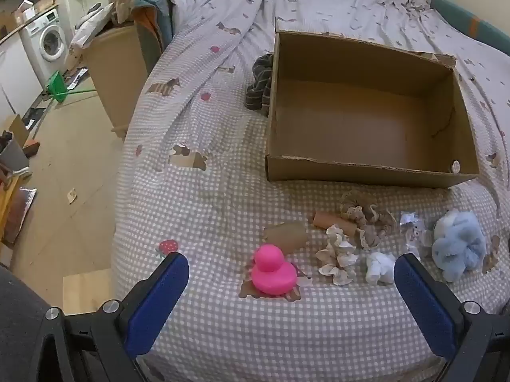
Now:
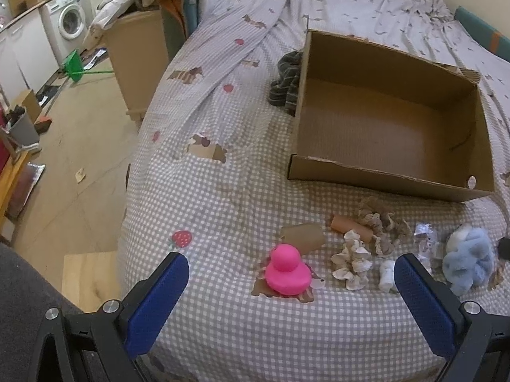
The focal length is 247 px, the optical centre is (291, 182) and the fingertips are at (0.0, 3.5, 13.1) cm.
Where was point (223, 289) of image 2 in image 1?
[210, 294]
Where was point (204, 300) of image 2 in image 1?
[193, 306]
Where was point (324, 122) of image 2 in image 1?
[299, 121]
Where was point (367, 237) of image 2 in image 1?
[351, 231]
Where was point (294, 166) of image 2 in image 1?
[271, 167]
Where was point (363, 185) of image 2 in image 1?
[343, 179]
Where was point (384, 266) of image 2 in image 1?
[370, 258]
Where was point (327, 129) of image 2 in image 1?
[303, 127]
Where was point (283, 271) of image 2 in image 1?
[268, 271]
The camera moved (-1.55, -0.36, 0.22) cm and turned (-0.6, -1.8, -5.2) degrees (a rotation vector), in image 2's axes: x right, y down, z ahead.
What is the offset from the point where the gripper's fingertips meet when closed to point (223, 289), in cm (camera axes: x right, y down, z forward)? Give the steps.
Same point in image 1: (210, 294)
Lens distortion: too large to triangulate
Depth by eye: about 21.9 cm
Right of the camera: about -6.7 cm
Down from the camera: about 10.5 cm
From the fingertips = (right, down, depth) - fingertips = (-6.7, 10.5, 21.9) - (0.0, 3.5, 13.1) = (-6.7, 7.0, 8.8) cm
Between the fingers? no
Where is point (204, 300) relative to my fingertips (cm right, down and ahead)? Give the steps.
Same point in image 1: (193, 306)
Lens distortion: too large to triangulate
Depth by eye: about 20.8 cm
Right of the camera: about -8.4 cm
Down from the camera: about 11.5 cm
From the fingertips = (right, down, depth) - fingertips = (-8.4, 11.5, 20.8) - (0.0, 3.5, 13.1) = (-8.4, 8.0, 7.7) cm
Between the fingers? no
